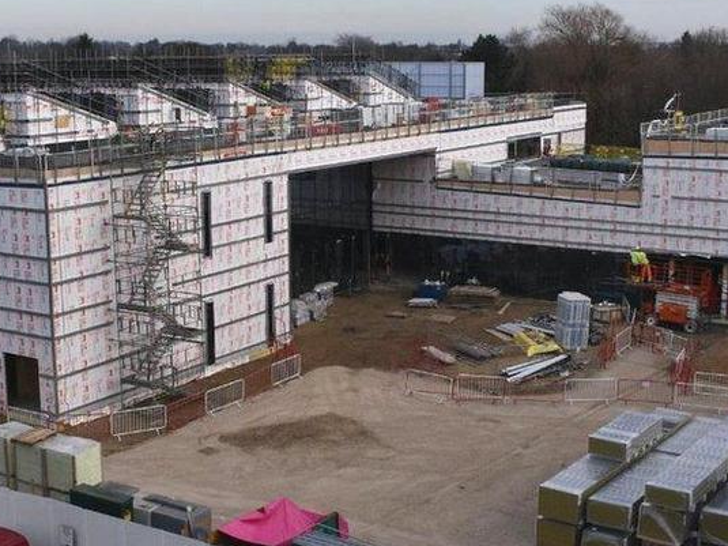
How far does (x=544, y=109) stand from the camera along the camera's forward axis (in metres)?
58.1

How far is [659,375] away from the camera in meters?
34.9

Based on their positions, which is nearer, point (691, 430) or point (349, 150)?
point (691, 430)

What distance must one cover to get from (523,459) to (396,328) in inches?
537

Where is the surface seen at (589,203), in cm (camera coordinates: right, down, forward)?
(890, -273, 4345)

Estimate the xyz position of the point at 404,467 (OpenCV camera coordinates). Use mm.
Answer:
(1008, 4810, 27107)

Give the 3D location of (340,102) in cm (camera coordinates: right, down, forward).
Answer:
(-126, -927, 5978)

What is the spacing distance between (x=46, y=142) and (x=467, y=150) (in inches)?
736

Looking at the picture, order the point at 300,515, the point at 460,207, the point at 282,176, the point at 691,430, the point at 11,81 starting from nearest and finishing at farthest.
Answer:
the point at 300,515 < the point at 691,430 < the point at 282,176 < the point at 460,207 < the point at 11,81

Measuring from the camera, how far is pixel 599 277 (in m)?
44.7

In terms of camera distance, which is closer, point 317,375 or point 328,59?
point 317,375

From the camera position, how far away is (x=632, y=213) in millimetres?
42648

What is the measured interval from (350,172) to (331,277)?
505cm

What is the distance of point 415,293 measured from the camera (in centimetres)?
4591

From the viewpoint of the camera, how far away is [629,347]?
37.8 m

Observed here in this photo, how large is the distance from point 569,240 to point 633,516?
78.0ft

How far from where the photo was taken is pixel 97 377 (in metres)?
31.0

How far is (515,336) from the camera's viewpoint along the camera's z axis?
38.7 meters

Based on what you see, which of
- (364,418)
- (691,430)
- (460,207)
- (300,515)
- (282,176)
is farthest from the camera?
(460,207)

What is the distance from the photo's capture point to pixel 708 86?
262ft

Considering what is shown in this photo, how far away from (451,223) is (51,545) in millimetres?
29293

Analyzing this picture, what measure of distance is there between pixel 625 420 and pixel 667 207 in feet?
61.3

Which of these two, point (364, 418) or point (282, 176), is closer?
point (364, 418)
